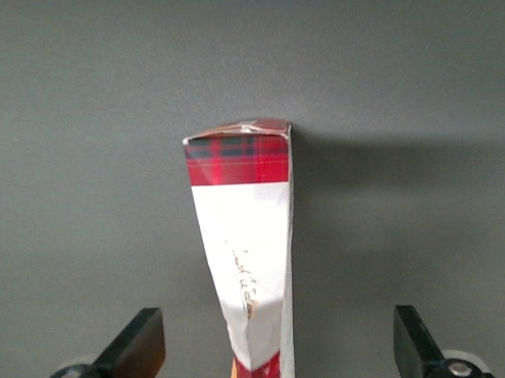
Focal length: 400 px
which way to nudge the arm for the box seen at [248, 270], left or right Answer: Left, no doubt.
